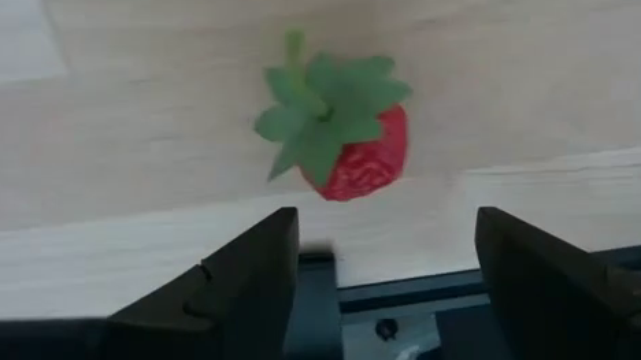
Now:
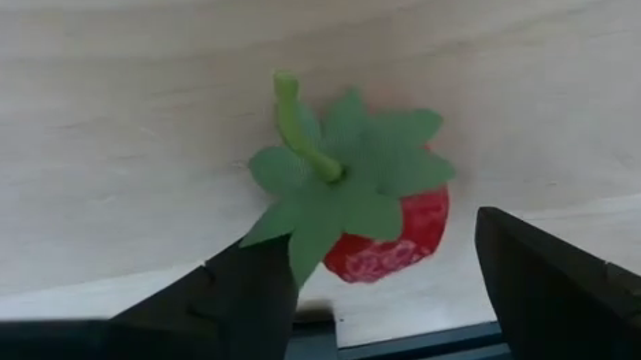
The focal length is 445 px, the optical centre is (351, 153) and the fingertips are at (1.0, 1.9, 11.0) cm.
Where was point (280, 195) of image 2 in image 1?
[284, 140]
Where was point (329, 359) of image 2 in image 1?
[330, 299]
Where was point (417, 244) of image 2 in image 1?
[382, 165]
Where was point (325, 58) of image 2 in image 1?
[327, 29]
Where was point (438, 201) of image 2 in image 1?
[397, 122]
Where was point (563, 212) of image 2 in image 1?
[524, 168]
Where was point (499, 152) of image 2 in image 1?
[465, 112]
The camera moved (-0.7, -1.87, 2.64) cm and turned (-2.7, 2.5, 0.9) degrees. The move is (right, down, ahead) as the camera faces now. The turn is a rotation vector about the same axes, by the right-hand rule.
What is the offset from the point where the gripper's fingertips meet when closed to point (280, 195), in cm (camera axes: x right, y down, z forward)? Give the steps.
Same point in image 1: (284, 140)
Lens distortion: small
Corrected for the turn = (284, 140) rotated by (2.7, -2.5, -0.9) degrees = (263, 120)
Parallax in y = 120 - 195 = -75 px
Pixels from centre = 120 - 153 = -33 px
Depth = (focal length * move down - pixels from centre * move ahead) / parallax = (445 * (-1.87) - (-33) * 2.64) / (-75) = (-832.15 - (-87.12)) / (-75) = -745.03 / (-75) = 9.9 cm
Right of the camera = (x - centre x) * depth / focal length = (280 - 351) * 9.9 / 445 = -1.6 cm
Down from the camera = (y - centre y) * depth / focal length = (195 - 153) * 9.9 / 445 = 0.9 cm
Offset = (right, down, depth) - fingertips = (-1.6, 0.9, 9.9) - (1.0, 1.9, 11.0) = (-2.6, -1.0, -1.1) cm
Between the fingers? maybe
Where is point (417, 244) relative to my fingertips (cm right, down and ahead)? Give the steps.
Same point in image 1: (382, 165)
Lens distortion: small
Corrected for the turn = (382, 165) rotated by (2.7, -2.5, -0.9) degrees = (363, 144)
Parallax in y = 144 - 244 = -100 px
Pixels from centre = 144 - 153 = -9 px
Depth = (focal length * move down - pixels from centre * move ahead) / parallax = (445 * (-1.87) - (-9) * 2.64) / (-100) = (-832.15 - (-23.76)) / (-100) = -808.39 / (-100) = 8.1 cm
Right of the camera = (x - centre x) * depth / focal length = (417 - 351) * 8.1 / 445 = 1.2 cm
Down from the camera = (y - centre y) * depth / focal length = (244 - 153) * 8.1 / 445 = 1.7 cm
Offset = (right, down, depth) - fingertips = (1.2, 1.7, 8.1) - (1.0, 1.9, 11.0) = (0.2, -0.2, -2.9) cm
Between the fingers? maybe
